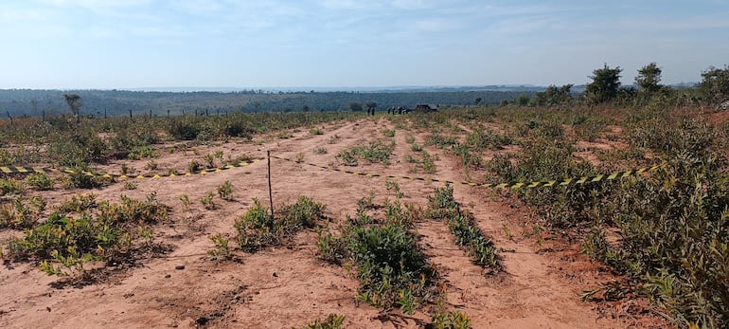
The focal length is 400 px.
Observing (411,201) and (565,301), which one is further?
(411,201)

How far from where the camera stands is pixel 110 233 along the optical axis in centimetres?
536

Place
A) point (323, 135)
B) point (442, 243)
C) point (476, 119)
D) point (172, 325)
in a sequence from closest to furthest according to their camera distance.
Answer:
point (172, 325) → point (442, 243) → point (323, 135) → point (476, 119)

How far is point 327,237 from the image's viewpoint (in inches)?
218

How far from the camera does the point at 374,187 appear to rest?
8.70 meters

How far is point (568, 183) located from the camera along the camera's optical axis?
576cm

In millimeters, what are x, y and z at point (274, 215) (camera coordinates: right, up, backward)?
(-1484, -839, -6512)

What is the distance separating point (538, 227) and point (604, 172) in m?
1.66

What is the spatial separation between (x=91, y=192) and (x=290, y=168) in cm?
460

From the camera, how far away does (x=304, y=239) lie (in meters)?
5.71

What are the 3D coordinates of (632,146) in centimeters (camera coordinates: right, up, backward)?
(744, 50, -1099)

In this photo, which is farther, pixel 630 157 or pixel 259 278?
pixel 630 157

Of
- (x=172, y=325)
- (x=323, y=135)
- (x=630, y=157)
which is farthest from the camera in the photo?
(x=323, y=135)

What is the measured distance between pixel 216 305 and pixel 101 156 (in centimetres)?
1119

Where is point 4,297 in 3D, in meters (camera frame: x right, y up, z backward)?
(-3.70, -1.36, -4.07)

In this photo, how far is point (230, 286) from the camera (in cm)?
433

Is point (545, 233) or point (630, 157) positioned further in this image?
point (630, 157)

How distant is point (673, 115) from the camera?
49.3ft

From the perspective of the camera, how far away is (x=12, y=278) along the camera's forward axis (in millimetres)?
4449

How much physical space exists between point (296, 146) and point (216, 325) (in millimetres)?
12963

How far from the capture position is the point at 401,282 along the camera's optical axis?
426 cm

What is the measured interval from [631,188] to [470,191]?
365 cm

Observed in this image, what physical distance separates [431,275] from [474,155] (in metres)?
8.78
